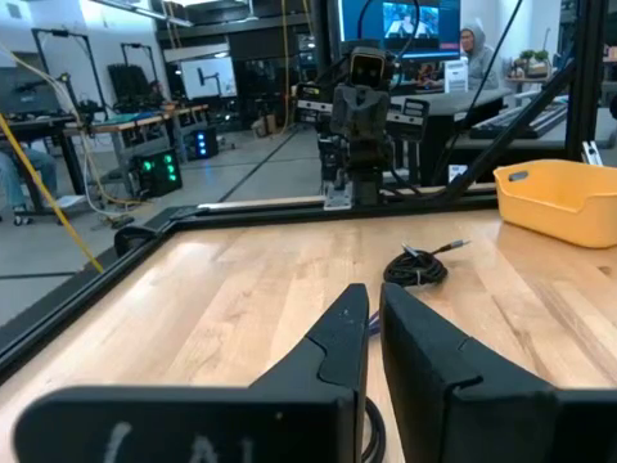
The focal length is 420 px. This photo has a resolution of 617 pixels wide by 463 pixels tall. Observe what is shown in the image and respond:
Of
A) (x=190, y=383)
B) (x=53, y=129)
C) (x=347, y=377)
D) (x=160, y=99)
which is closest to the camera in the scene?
(x=347, y=377)

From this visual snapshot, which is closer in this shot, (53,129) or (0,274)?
(0,274)

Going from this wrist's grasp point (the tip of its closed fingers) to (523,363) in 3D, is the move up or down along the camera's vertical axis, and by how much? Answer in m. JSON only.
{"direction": "down", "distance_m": 0.091}

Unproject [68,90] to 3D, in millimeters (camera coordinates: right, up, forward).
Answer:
(-2439, 1436, 4374)

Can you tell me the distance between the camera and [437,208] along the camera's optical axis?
735 millimetres

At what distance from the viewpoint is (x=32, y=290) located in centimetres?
276.8

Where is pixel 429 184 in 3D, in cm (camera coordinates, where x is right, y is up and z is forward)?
(32.5, 12.5, 109.6)

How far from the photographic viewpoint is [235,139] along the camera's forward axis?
6.742 metres

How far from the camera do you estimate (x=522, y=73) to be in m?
4.811

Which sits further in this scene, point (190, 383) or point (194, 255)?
point (194, 255)

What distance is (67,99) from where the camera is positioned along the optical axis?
4.330m

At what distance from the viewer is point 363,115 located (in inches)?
20.47

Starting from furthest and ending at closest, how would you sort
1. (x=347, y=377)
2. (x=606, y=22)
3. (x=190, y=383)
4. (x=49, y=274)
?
(x=49, y=274), (x=606, y=22), (x=190, y=383), (x=347, y=377)

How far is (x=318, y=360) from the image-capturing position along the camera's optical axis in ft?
0.215

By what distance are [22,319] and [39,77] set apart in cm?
299.9

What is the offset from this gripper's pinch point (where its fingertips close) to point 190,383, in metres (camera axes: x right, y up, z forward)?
(-0.121, -0.116, 0.267)

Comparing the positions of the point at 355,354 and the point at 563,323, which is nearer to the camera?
the point at 355,354

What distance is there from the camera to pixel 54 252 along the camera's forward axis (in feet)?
11.268

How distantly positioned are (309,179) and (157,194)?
176.9cm

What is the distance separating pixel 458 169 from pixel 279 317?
755 millimetres

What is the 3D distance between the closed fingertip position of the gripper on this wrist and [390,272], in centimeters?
40.8

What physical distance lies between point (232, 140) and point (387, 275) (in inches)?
258.35

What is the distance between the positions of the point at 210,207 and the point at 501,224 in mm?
557

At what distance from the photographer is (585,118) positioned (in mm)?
652

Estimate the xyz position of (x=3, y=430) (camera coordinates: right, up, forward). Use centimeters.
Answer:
(-24.7, -16.1, 34.8)

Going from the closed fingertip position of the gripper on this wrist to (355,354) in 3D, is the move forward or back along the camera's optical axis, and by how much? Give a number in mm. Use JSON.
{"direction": "back", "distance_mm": 41}

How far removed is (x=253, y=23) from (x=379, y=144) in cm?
562.1
